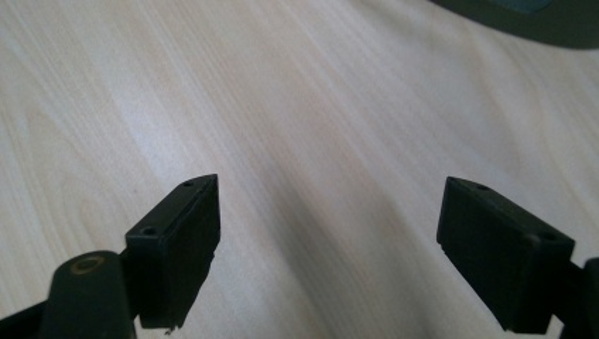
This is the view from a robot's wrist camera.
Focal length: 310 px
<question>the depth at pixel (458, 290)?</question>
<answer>122 mm.</answer>
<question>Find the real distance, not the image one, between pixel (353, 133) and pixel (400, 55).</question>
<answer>40 mm.</answer>
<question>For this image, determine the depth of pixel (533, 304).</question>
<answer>66 mm.</answer>
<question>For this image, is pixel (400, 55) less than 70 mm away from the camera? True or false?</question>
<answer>False.</answer>
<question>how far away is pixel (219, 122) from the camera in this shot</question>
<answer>138 mm.</answer>
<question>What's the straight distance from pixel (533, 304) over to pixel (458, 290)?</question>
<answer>61 mm.</answer>
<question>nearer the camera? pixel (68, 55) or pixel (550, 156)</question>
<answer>Pixel (550, 156).</answer>
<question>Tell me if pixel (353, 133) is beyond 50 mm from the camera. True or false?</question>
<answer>True.</answer>
